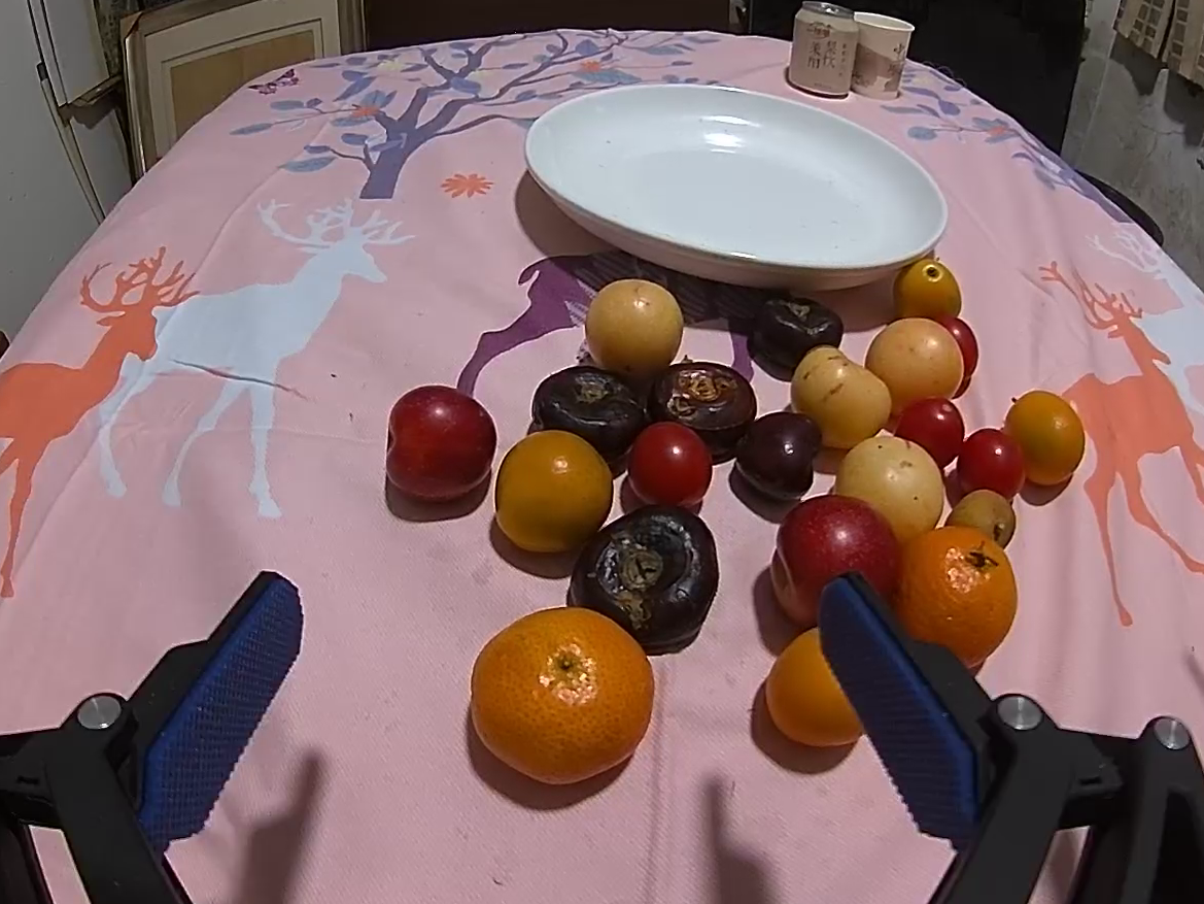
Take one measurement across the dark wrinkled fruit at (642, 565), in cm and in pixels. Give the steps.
True size ≈ 4.1 cm
Edges: (595, 535), (709, 608)
Size in the image = √((709 − 595)² + (608 − 535)²) = 135 px
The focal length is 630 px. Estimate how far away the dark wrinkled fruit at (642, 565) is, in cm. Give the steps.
Distance = focal length × true size / size in the image = 630 × 4.1 / 135 = 19.1 cm
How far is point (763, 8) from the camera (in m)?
1.145
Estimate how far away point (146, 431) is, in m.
0.244
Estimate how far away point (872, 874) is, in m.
0.122
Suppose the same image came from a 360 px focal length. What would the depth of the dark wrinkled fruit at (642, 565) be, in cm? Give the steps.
Distance = focal length × true size / size in the image = 360 × 4.1 / 135 = 10.9 cm
